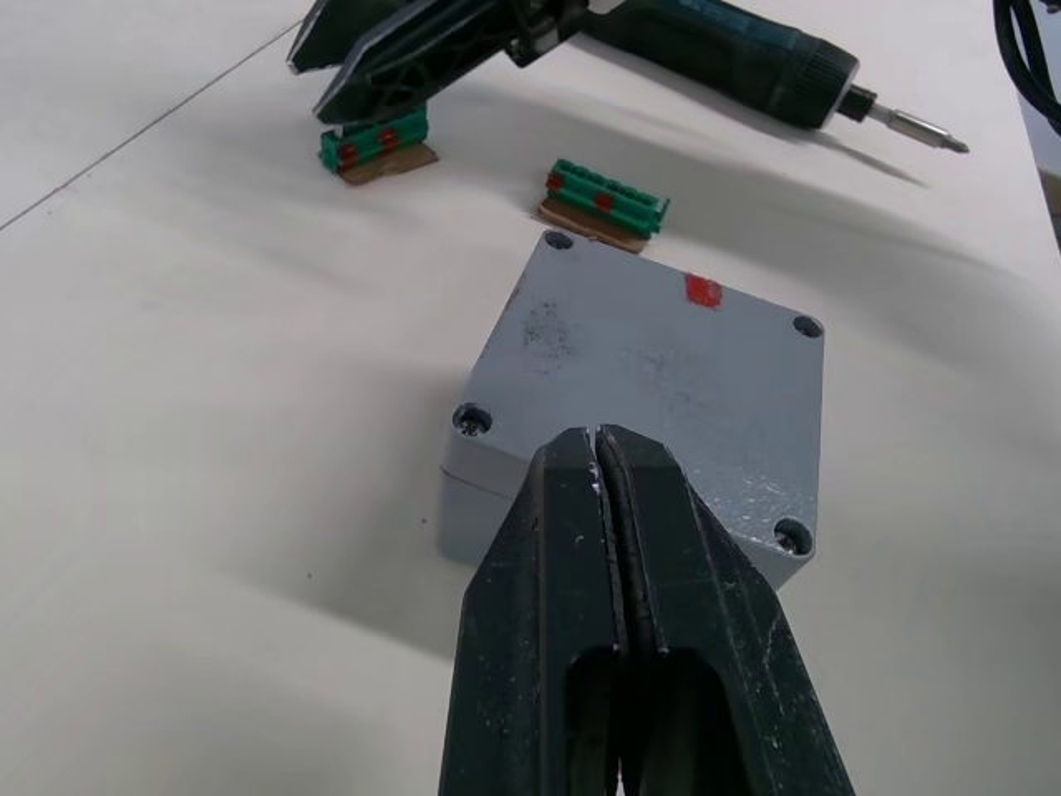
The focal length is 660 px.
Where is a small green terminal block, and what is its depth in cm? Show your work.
Pixel: (576, 186)
Endpoints: (549, 177), (662, 221)
Span in the image = √((662 - 549)² + (221 - 177)²) = 121 px
True span ≈ 4.7 cm
Depth = focal length · true span / span in the image = 660 · 4.7 / 121 = 25.6 cm
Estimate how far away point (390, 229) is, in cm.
25.0
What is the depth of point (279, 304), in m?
0.221
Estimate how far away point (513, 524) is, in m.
0.075
